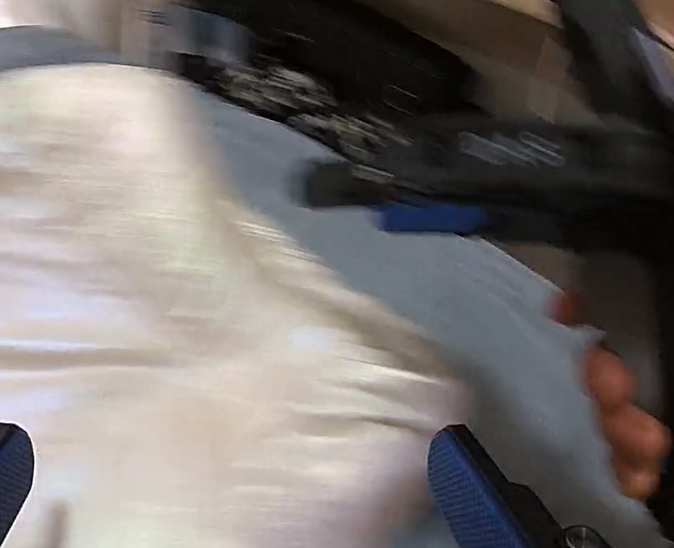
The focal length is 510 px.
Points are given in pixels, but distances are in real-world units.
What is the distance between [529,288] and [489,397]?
173mm

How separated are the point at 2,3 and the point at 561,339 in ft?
4.44

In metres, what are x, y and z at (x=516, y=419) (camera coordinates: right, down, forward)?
(0.137, 0.104, 0.354)

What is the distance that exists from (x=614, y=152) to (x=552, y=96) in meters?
0.97

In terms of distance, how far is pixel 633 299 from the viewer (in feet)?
0.51

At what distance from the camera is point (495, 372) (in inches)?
15.27

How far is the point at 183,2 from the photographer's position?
1.11 metres

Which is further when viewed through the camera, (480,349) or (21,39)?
(21,39)

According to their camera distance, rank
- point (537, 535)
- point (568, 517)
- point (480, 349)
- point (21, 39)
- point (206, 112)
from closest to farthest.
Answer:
point (537, 535) < point (568, 517) < point (480, 349) < point (206, 112) < point (21, 39)

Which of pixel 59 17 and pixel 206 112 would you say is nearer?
pixel 206 112

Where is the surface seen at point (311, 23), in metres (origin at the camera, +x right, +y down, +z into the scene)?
(-0.031, -0.484, 0.916)

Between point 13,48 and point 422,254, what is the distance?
0.87 m

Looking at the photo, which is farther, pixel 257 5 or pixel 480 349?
pixel 257 5

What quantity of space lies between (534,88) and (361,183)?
0.96 meters

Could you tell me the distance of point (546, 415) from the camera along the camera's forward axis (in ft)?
1.19

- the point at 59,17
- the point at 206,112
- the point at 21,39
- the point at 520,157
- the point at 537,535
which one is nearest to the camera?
the point at 537,535

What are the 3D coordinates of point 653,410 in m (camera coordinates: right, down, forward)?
(0.111, 0.044, 0.147)

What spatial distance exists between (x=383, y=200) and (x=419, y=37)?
2.956 ft

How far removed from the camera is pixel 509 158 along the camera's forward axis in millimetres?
133

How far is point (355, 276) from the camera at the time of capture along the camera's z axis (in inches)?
17.42

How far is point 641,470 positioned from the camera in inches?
5.99

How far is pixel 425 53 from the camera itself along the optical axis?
2.885ft

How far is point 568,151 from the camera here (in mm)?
126
